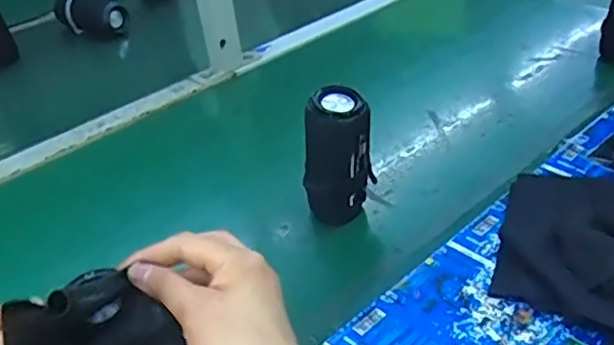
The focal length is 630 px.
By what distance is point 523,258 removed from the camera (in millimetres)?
583

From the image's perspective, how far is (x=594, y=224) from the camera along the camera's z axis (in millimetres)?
567

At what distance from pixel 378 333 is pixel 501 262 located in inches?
5.48

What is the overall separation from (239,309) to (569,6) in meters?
0.937

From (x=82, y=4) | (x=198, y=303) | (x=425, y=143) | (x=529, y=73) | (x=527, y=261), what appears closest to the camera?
(x=198, y=303)

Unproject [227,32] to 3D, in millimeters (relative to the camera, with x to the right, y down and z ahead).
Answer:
(-118, -208, 935)

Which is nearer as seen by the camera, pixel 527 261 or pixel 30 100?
pixel 527 261

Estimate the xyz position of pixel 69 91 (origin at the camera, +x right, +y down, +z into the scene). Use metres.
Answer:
(-0.429, -0.147, 1.134)

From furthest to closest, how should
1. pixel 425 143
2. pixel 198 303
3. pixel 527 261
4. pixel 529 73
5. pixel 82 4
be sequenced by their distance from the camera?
pixel 82 4 > pixel 529 73 > pixel 425 143 > pixel 527 261 > pixel 198 303

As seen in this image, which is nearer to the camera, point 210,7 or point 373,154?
point 373,154

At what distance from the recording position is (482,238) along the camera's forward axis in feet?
2.061

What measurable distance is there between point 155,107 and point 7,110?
35.4cm

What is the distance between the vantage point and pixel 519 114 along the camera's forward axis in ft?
2.771

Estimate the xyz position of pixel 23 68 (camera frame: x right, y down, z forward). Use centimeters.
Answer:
(-49.3, -18.1, 109.4)

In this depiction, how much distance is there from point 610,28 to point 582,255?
0.472 m

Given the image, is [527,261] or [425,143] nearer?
[527,261]

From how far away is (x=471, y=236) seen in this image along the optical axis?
0.634 metres

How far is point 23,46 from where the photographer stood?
110.4 centimetres

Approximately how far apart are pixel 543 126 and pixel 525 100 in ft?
0.141

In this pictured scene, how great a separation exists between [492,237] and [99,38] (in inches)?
31.98

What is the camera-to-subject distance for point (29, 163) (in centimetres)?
82.2

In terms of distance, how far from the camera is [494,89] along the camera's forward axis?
2.895ft

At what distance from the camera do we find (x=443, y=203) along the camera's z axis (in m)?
0.718
